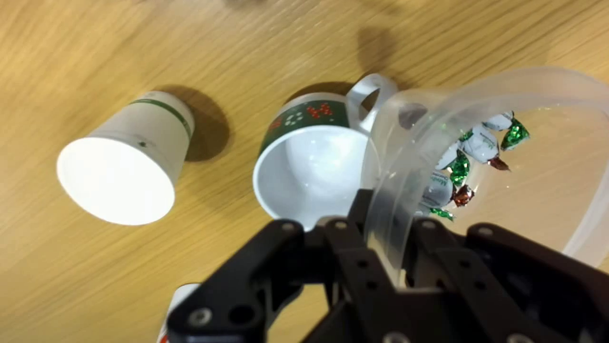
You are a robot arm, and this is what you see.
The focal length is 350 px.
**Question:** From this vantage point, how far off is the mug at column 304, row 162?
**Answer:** 35.4 centimeters

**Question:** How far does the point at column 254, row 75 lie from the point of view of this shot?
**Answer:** 32.9 centimeters

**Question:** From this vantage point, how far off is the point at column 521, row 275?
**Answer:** 10.7 centimeters

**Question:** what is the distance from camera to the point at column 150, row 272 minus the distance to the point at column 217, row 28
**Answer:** 23.1 centimeters

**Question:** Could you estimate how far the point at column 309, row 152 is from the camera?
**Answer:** 34.8 centimeters

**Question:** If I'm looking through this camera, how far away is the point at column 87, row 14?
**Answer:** 30.1 centimeters

